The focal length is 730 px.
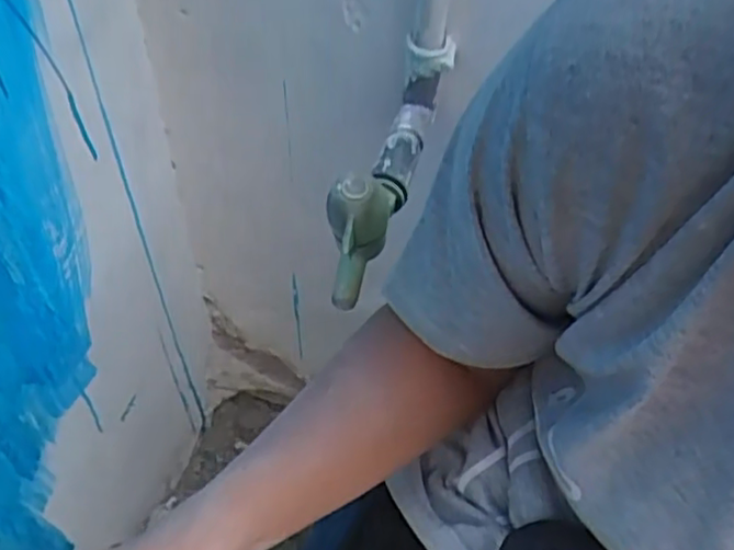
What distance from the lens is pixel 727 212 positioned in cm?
21.6

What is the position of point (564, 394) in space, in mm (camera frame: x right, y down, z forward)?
(107, 65, 398)

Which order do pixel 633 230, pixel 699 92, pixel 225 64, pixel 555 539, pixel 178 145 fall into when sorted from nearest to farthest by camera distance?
pixel 699 92
pixel 633 230
pixel 555 539
pixel 225 64
pixel 178 145

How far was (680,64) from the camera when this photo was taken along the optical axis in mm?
209

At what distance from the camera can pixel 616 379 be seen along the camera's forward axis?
271 mm

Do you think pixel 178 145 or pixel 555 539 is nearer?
pixel 555 539

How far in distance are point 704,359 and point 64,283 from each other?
52.0cm

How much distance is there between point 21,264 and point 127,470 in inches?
14.70

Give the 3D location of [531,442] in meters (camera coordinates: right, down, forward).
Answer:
(0.097, 0.098, 0.430)

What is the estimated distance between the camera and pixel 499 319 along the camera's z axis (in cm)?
34.9

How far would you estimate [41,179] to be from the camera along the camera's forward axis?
0.55 metres

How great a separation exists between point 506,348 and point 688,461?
0.397ft

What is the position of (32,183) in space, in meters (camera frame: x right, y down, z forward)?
(-0.246, -0.067, 0.538)

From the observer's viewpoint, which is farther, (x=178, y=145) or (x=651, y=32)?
(x=178, y=145)

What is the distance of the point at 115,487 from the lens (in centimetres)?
82.4

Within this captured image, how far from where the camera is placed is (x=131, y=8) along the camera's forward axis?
1.884ft

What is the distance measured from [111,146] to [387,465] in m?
0.39

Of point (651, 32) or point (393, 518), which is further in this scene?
point (393, 518)

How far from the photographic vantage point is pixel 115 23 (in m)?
0.57

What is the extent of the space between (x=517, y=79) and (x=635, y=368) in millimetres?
108

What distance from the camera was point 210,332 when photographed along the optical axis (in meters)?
0.96

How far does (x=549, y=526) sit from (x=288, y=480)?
14.2cm

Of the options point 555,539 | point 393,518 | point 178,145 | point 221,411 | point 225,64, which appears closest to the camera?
point 555,539
